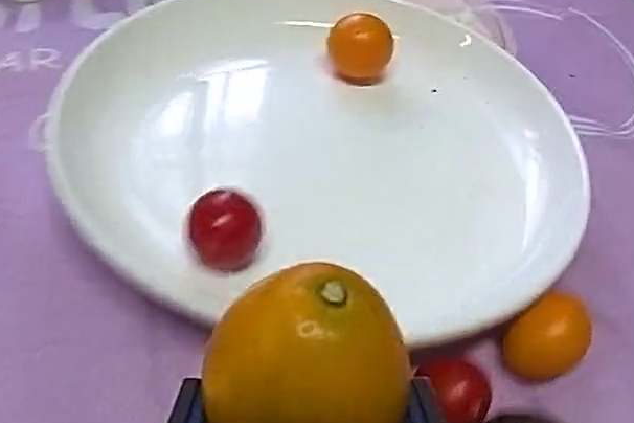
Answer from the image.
### From this photo, how wide is the red tomato @ column 222, row 224?
a. 0.5 inches b. 2.4 inches c. 1.1 inches d. 0.3 inches
c.

### how far between the dark tomato @ column 460, row 384 and the white plate @ column 444, row 177
a. 27.0 inches b. 15.5 inches c. 5.1 inches d. 8.9 inches
c.

### Figure out whether the white plate @ column 444, row 177 or the dark tomato @ column 460, row 384 is nearer the camera.
a. the white plate b. the dark tomato
b.

### Please tell me the depth of the red tomato @ column 222, row 224 as seen from the camera.
a. 16.2 inches b. 45.2 inches c. 9.7 inches d. 27.1 inches
c.

